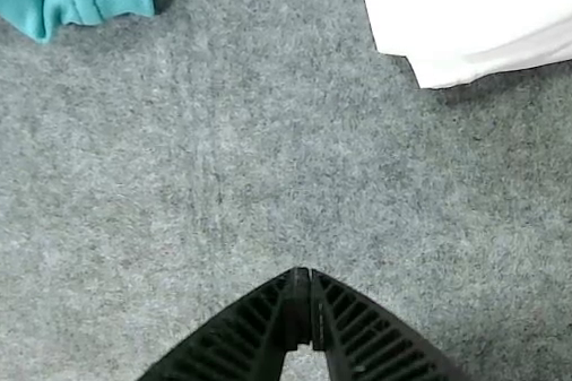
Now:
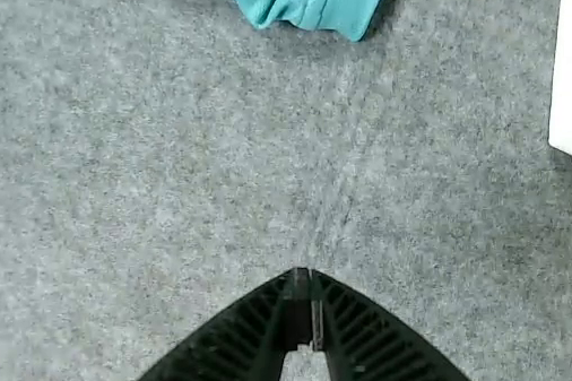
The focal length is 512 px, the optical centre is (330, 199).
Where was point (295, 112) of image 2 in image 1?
[129, 110]
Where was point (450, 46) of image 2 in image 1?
out of view
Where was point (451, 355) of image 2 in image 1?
[368, 288]
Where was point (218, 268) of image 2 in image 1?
[123, 286]
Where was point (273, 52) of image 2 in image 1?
[81, 58]
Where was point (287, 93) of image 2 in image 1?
[113, 94]
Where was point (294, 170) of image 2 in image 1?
[152, 167]
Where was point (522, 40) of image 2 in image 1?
out of view
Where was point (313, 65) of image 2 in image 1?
[125, 55]
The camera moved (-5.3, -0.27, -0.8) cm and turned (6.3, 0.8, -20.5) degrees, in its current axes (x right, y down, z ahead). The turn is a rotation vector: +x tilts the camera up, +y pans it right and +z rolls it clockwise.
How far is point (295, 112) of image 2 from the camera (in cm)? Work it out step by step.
Match in image 1: (129, 110)
Lens distortion: small
Corrected for the turn = (129, 110) rotated by (-6.3, -0.8, 20.5) degrees = (158, 101)
Shift in x = 158 - 295 = -137 px
Pixels from centre = 158 - 330 = -172 px
Depth = (focal length * move right - pixels from centre * move ahead) / shift = (512 * (-5.3) - (-172) * (-0.8)) / (-137) = (-2713.6 - 137.6) / (-137) = -2851.2 / (-137) = 20.8 cm
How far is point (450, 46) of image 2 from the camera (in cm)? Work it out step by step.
Match in image 1: out of view, so can't triangulate
Depth by eye ~ 20.0 cm
